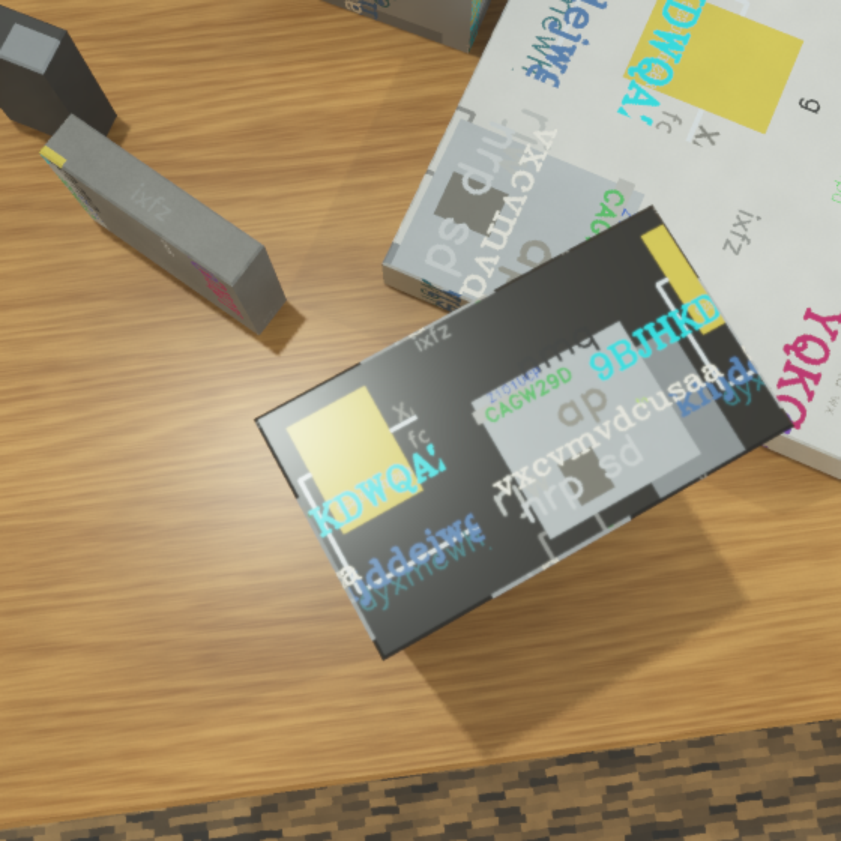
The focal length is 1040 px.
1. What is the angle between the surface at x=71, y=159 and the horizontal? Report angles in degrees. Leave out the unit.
1
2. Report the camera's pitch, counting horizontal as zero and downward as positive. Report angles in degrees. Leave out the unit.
79
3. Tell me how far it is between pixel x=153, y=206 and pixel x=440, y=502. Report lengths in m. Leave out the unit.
0.165
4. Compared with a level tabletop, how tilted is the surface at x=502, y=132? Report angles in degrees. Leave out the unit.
0
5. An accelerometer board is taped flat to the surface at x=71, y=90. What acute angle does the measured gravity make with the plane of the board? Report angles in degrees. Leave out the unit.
0
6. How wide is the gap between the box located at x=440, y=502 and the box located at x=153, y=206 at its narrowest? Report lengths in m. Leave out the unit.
0.064
